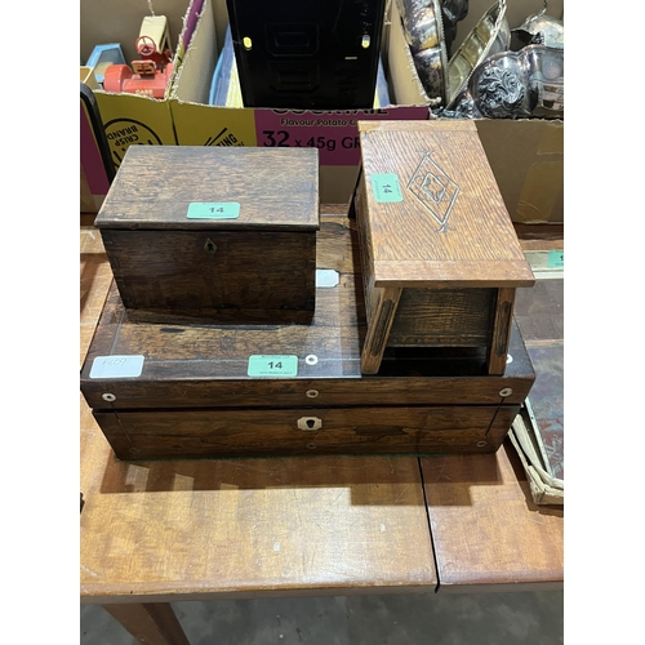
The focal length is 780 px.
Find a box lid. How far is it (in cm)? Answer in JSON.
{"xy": [213, 190], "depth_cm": 70.8}
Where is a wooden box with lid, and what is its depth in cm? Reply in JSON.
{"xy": [289, 383], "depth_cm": 70.6}
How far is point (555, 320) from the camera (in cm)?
90.4
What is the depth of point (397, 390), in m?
0.72
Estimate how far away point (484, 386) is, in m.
0.71
